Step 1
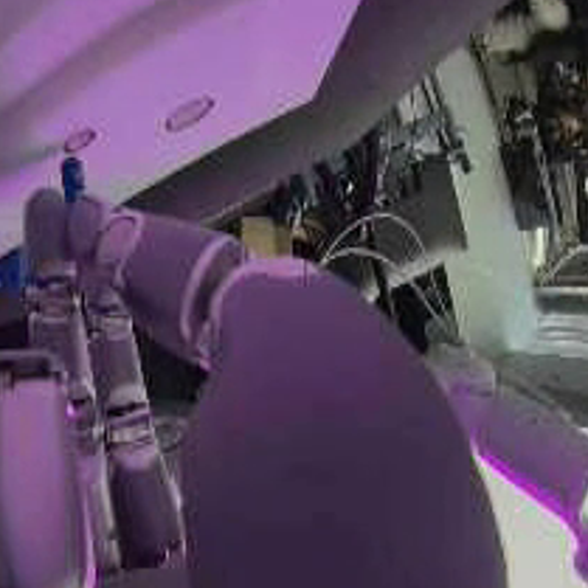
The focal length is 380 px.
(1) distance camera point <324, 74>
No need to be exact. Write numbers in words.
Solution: Twenty-two centimetres.
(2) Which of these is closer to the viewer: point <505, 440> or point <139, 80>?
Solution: Point <139, 80>.
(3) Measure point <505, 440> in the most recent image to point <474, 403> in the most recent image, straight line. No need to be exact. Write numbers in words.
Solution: Six centimetres.
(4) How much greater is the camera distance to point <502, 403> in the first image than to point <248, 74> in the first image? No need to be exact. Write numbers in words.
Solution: Thirty-three centimetres.
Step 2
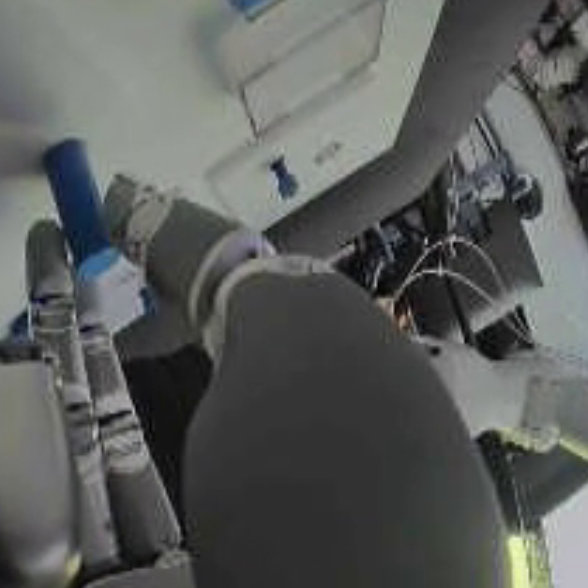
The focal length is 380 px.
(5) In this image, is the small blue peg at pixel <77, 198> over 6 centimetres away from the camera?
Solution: Yes.
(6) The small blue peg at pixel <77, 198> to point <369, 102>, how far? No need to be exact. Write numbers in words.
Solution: Twenty-one centimetres.
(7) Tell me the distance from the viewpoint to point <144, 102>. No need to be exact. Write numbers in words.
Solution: Fourteen centimetres.
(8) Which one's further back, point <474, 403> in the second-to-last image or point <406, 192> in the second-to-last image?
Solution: Point <406, 192> in the second-to-last image.
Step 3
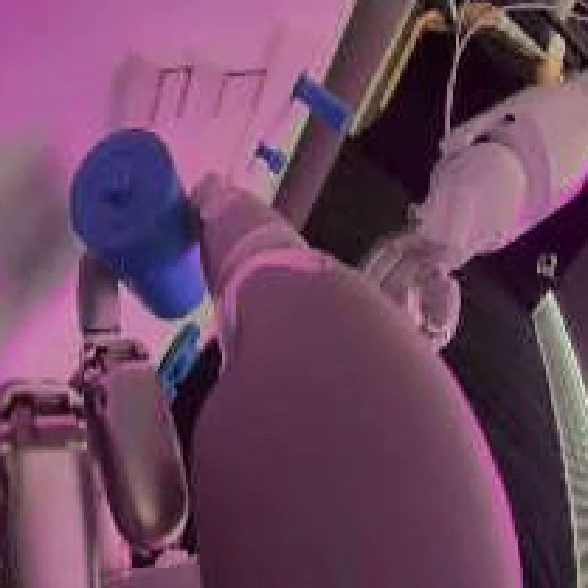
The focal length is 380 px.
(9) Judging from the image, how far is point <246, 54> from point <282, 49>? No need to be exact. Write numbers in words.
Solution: Five centimetres.
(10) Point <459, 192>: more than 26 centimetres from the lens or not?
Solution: Yes.
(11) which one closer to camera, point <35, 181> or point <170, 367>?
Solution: Point <35, 181>.
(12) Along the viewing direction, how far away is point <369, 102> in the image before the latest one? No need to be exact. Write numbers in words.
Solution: Twenty-five centimetres.
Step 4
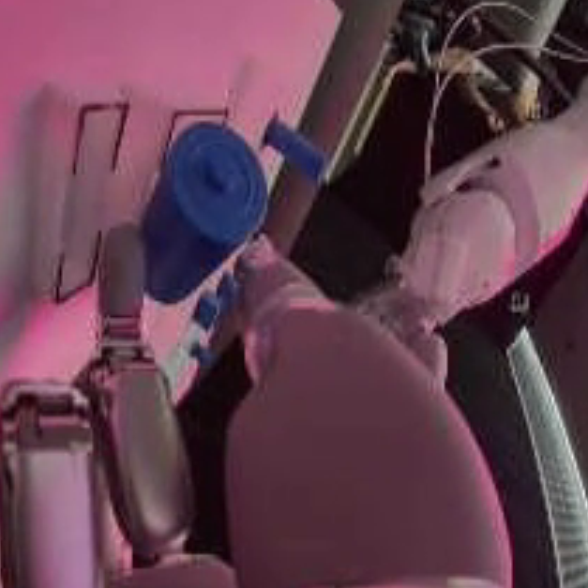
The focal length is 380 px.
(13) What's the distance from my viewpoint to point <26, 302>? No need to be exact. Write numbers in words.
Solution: Eleven centimetres.
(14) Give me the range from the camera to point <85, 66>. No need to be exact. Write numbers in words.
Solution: Nine centimetres.
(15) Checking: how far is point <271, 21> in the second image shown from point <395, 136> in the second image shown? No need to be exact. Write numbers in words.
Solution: Twenty-six centimetres.
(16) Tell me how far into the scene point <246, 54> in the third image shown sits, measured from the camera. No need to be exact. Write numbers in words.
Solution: Nineteen centimetres.
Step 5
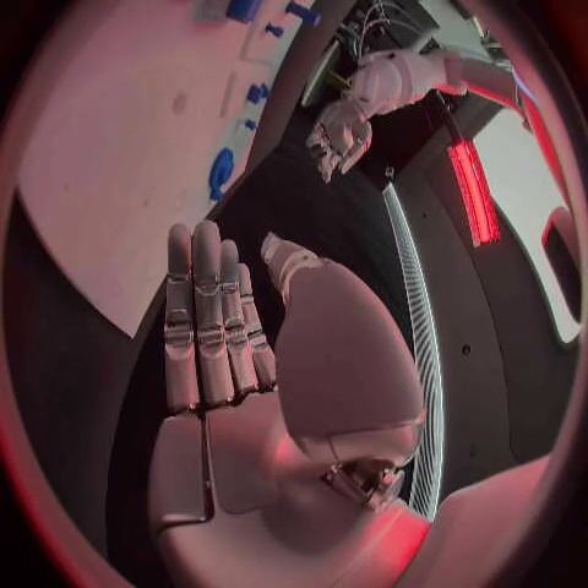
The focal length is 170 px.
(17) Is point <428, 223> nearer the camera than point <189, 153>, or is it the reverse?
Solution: Point <189, 153>.
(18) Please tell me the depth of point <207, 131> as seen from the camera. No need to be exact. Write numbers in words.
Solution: Fifteen centimetres.
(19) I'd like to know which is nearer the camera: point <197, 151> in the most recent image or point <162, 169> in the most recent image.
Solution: Point <162, 169> in the most recent image.
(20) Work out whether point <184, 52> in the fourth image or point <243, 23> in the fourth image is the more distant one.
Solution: Point <243, 23> in the fourth image.
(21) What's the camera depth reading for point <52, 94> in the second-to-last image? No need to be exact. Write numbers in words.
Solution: Eight centimetres.
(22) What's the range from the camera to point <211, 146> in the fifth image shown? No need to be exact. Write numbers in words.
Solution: Eighteen centimetres.
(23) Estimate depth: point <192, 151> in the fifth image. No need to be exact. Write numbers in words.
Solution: Fifteen centimetres.
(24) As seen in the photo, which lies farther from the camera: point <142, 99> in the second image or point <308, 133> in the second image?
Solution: Point <308, 133> in the second image.
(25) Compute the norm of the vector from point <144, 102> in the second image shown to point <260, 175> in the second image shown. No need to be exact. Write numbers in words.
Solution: Twelve centimetres.
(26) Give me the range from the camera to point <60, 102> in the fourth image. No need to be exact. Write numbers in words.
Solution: Nine centimetres.
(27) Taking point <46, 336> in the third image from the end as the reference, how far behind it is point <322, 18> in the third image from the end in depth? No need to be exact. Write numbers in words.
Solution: Thirteen centimetres.
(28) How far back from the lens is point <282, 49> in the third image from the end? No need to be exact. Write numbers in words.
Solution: Twenty-three centimetres.
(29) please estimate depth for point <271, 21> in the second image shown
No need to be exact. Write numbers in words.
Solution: Twelve centimetres.
